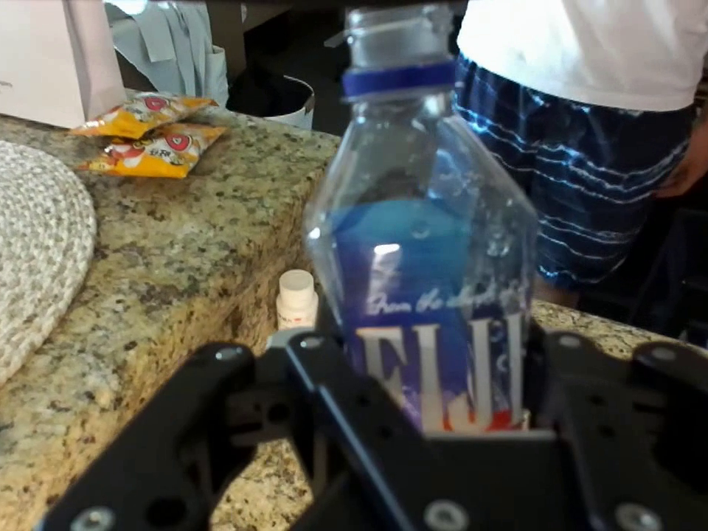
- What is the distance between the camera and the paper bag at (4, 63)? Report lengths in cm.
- 45.7 cm.
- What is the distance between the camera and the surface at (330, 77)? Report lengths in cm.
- 314.8 cm.
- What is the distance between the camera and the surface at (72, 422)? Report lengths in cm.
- 24.8 cm.
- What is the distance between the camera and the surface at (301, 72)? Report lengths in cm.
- 319.2 cm.
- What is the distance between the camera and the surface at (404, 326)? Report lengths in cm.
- 13.2 cm.
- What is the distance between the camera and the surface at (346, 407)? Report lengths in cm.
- 9.4 cm.
